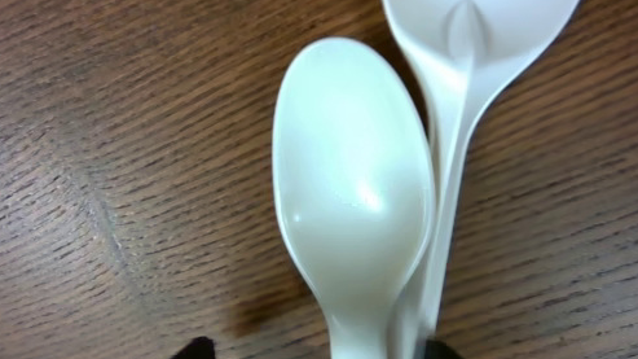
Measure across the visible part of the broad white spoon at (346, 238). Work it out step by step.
True size ≈ 3.1 cm
Opposite edges: (287, 245), (430, 230)
Size in pixels = √((430 - 287)² + (245 - 230)²) = 144 px
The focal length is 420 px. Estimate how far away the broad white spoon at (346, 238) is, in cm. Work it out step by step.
Distance = focal length × true size / size in pixels = 420 × 3.1 / 144 = 9.0 cm
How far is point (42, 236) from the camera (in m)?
0.103
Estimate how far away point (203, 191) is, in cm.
9.7
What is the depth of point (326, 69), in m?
0.084
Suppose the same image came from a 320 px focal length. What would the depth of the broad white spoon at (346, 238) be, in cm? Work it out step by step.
Distance = focal length × true size / size in pixels = 320 × 3.1 / 144 = 6.9 cm
